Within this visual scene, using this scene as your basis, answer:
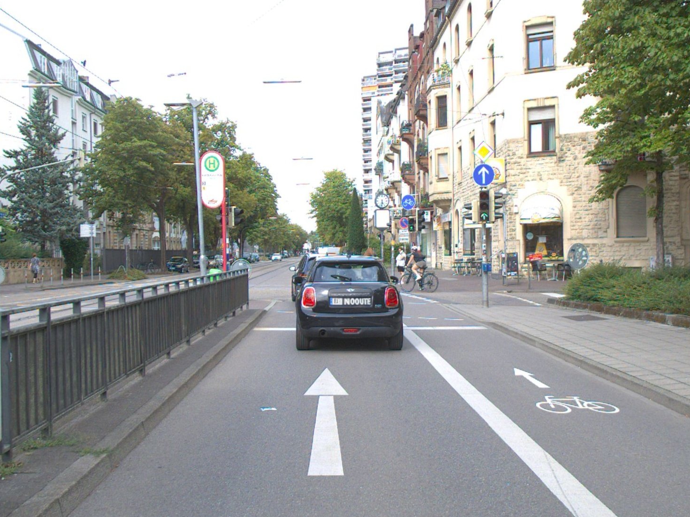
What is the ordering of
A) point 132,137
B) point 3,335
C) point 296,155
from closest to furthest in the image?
1. point 3,335
2. point 132,137
3. point 296,155

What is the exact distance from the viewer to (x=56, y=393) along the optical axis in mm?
5732

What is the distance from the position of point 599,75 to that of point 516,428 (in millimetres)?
10040

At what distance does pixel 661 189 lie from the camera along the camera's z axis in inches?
1066

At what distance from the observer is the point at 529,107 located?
33.1 meters

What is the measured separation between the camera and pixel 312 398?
7.88 metres

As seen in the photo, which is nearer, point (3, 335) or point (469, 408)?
point (3, 335)

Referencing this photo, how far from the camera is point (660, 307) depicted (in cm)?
1450

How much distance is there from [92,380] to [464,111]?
1537 inches

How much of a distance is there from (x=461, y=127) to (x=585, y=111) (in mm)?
17393

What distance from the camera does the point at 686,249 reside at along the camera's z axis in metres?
29.6

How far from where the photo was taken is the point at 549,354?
11.2 metres

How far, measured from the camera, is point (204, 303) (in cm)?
1266

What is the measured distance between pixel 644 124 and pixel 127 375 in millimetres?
24142

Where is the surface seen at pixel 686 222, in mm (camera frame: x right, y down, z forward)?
(13354, -1344, 29685)

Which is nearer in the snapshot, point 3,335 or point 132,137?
point 3,335

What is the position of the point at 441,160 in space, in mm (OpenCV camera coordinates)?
(6102, -5903, 47956)

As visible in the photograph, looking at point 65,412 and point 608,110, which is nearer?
point 65,412

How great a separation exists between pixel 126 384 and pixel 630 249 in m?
26.9

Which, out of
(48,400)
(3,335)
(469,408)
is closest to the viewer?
(3,335)

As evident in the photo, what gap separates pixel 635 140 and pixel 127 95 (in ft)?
126

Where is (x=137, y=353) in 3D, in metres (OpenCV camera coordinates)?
(-2.21, 0.97, 8.15)

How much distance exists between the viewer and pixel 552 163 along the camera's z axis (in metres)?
32.5
